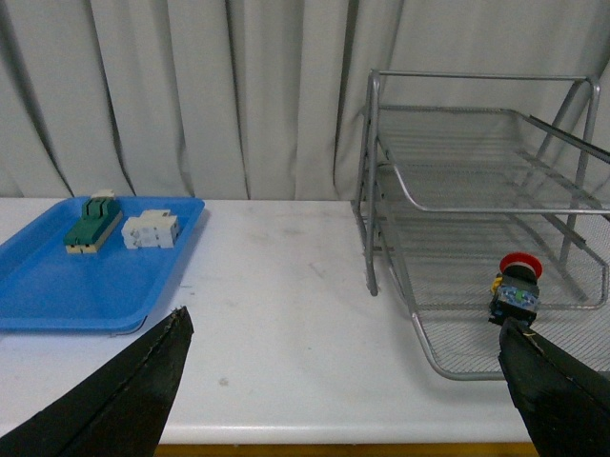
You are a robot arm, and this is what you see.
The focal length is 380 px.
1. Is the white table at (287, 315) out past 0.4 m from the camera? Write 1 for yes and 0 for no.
1
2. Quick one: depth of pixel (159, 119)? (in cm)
Roughly 64.7 cm from the viewpoint.
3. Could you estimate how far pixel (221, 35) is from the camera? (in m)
Close to 0.574 m.
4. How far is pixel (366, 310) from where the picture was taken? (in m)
That's 0.485 m.
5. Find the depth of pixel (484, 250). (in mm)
Roughly 601 mm from the viewpoint.
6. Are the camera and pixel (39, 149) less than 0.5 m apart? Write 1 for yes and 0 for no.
0
